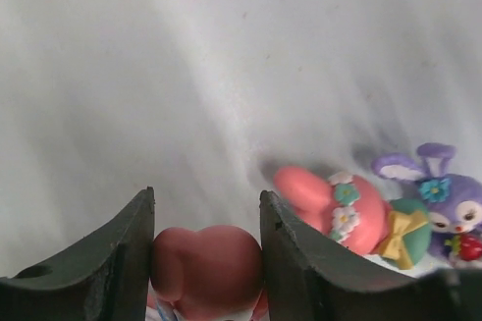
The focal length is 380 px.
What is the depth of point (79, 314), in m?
0.062
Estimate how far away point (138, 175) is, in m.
0.193
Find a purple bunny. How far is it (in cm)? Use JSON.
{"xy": [459, 203], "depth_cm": 19.1}
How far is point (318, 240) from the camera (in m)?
0.095
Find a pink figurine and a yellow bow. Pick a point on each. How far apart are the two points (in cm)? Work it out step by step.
Pink figurine: at (206, 270), depth ≈ 12.0 cm
Yellow bow: at (392, 249), depth ≈ 18.3 cm
Gap across the image ≈ 8.8 cm
Depth gap = 18.3 − 12.0 = 6.3 cm
Straight-line distance = √(gap across the image² + depth gap²) = √(8.8² + 6.3²) = 10.8 cm
